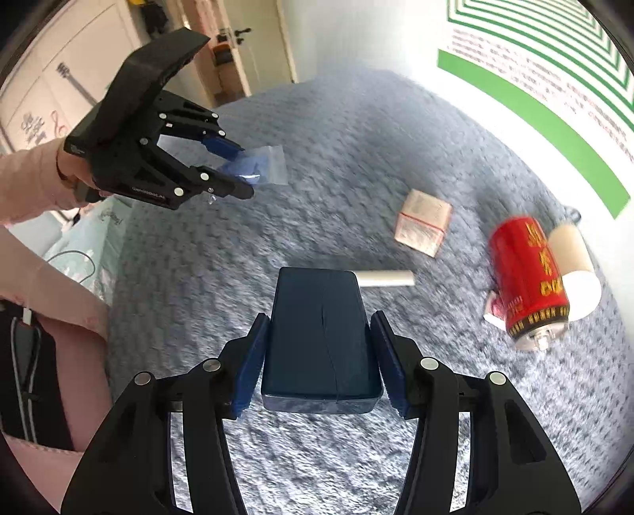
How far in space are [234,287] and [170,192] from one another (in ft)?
0.392

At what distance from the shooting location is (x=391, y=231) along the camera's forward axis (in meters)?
0.237

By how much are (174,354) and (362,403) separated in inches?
7.70

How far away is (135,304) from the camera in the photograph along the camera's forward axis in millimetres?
229

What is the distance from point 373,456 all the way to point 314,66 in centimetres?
174.0

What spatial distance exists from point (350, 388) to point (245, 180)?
0.160m

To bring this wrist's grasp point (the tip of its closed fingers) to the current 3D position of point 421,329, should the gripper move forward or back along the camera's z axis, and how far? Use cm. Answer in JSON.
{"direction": "forward", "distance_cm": 5.4}

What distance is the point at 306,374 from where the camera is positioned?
90mm

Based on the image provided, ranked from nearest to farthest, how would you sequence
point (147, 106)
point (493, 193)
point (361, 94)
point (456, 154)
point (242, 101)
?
point (147, 106)
point (493, 193)
point (456, 154)
point (361, 94)
point (242, 101)

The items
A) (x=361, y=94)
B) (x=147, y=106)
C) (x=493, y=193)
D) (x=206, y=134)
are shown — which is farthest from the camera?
(x=361, y=94)

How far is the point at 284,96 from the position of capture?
1.547 ft

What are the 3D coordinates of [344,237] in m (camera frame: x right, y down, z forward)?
(0.023, -0.025, 0.239)

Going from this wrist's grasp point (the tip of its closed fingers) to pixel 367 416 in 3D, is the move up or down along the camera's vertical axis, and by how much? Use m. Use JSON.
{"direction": "down", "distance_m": 0.080}

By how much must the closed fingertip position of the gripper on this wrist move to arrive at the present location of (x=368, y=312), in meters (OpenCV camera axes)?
(0.038, 0.005, 0.068)

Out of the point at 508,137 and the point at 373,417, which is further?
the point at 508,137

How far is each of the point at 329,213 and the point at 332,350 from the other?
0.182 meters

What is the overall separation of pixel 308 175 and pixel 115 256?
1.062ft

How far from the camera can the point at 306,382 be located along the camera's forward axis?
8.7cm

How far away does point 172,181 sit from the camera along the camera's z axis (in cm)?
12.9

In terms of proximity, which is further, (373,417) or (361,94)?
(361,94)

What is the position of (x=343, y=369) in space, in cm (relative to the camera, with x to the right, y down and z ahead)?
(0.9, 4.4, 9.3)

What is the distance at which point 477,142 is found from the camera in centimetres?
31.0

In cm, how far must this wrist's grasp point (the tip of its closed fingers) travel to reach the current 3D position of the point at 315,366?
3.7

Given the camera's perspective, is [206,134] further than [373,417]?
Yes

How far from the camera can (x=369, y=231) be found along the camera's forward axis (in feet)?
0.787

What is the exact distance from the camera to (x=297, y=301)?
0.405ft

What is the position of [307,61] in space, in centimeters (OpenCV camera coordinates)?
(-10.0, -140.0, 125.1)
